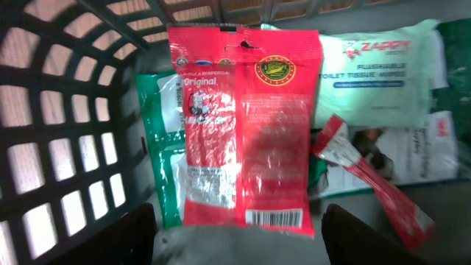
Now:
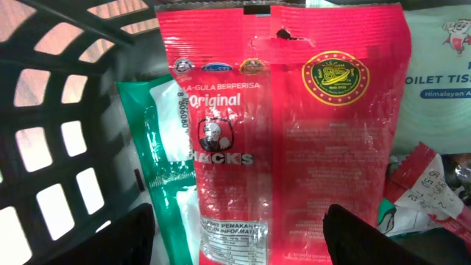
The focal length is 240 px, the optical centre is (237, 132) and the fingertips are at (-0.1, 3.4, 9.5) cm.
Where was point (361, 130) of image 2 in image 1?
[290, 101]
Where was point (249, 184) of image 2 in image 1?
[221, 139]
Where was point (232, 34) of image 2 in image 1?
[213, 43]
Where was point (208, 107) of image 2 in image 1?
[196, 86]
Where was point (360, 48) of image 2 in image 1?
[291, 54]
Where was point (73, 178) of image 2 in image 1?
[100, 135]
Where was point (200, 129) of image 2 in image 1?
[190, 100]
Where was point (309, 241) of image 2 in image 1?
[260, 180]
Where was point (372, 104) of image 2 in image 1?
[297, 85]
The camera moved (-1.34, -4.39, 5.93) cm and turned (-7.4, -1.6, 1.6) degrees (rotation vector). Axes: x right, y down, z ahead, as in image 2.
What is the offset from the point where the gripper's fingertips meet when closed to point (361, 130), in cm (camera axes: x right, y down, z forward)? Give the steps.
Match in image 1: (290, 101)
Lens distortion: small
Corrected for the turn = (290, 101) rotated by (7.4, 1.6, -1.6) degrees = (297, 67)
Parallax in x = 297 − 361 = -64 px
Pixels from centre = 297 − 237 = 60 px
Depth = (focal length × move right − pixels from centre × move ahead) / parallax = (240 × (-1.34) − 60 × 5.93) / (-64) = (-321.6 − 355.8) / (-64) = -677.4 / (-64) = 10.6 cm
Right of the camera = (x − centre x) × depth / focal length = (361 − 237) × 10.6 / 240 = 5.5 cm
Down from the camera = (y − centre y) × depth / focal length = (130 − 132) × 10.6 / 240 = -0.1 cm
From the fingertips = (right, down, depth) − fingertips = (5.5, -0.1, 10.6) − (-0.1, 3.4, 9.5) = (5.6, -3.5, 1.1) cm
Is that point where the fingertips would close? no
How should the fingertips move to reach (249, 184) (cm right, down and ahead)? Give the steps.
Match in image 1: (221, 139)
Lens distortion: small
Corrected for the turn = (221, 139) rotated by (7.4, 1.6, -1.6) degrees = (227, 108)
Parallax in y = 108 − 184 = -76 px
Pixels from centre = 108 − 132 = -24 px
Depth = (focal length × move down − pixels from centre × move ahead) / parallax = (240 × (-4.39) − (-24) × 5.93) / (-76) = (-1053.6 − (-142.32)) / (-76) = -911.28 / (-76) = 12.0 cm
Right of the camera = (x − centre x) × depth / focal length = (249 − 237) × 12.0 / 240 = 0.6 cm
Down from the camera = (y − centre y) × depth / focal length = (184 − 132) × 12.0 / 240 = 2.6 cm
From the fingertips = (right, down, depth) − fingertips = (0.6, 2.6, 12.0) − (-0.1, 3.4, 9.5) = (0.7, -0.8, 2.5) cm
Is that point where the fingertips would close? no
